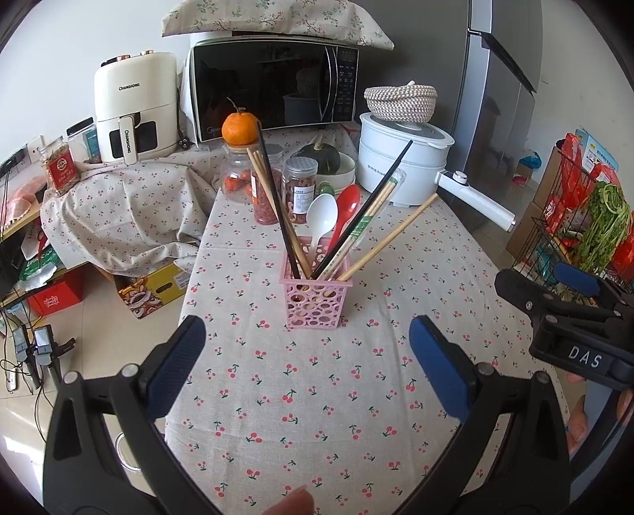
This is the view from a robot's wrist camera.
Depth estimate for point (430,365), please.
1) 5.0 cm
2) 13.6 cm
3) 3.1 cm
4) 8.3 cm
4)
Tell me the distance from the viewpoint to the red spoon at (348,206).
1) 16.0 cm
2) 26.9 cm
2)
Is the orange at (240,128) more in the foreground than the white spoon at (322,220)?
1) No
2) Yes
1)
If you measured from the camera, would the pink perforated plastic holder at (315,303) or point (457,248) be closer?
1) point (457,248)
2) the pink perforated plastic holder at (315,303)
2)
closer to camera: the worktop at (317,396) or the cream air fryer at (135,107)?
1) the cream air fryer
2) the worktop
2)
